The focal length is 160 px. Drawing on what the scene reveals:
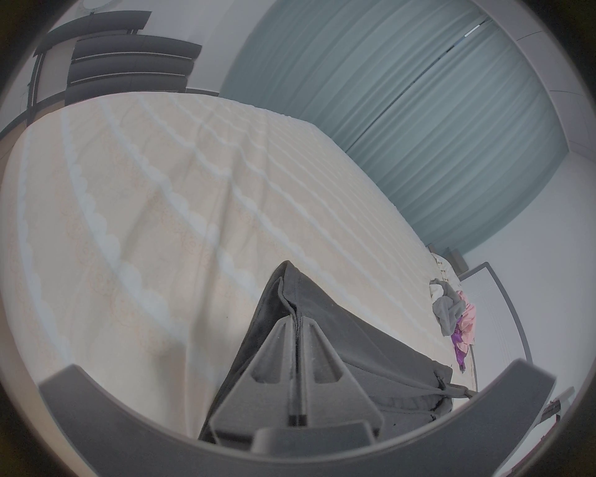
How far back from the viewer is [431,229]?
1.37 m

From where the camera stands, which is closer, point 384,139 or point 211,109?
point 211,109

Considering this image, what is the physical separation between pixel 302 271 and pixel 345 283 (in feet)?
0.26

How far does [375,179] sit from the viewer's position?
4.509 ft

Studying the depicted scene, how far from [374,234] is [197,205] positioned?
42.6cm

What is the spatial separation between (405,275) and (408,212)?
1294 mm

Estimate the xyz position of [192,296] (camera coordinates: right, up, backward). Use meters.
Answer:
(-0.081, -0.045, -0.107)

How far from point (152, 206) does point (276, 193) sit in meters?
0.17

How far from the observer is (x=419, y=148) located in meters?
1.08

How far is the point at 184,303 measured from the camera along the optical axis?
101 mm

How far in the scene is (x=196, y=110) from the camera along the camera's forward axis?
10.18 inches

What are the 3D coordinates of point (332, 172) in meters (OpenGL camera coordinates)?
(0.122, 0.227, -0.524)

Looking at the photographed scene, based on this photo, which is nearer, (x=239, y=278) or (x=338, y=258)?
(x=239, y=278)

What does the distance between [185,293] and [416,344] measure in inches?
16.48

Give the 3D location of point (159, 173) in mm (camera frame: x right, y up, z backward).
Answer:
(-154, 73, -138)

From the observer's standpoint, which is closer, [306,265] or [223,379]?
[223,379]

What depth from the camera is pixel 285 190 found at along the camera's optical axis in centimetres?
27.3

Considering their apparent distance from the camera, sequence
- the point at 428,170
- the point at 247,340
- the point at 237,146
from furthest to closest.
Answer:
the point at 428,170
the point at 237,146
the point at 247,340

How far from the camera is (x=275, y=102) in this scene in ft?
4.47

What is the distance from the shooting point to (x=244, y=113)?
400 mm

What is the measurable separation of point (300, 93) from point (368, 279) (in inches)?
69.55

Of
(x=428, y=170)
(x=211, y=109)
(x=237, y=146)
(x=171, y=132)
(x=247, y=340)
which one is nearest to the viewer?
(x=247, y=340)

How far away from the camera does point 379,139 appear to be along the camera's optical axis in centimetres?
119.4
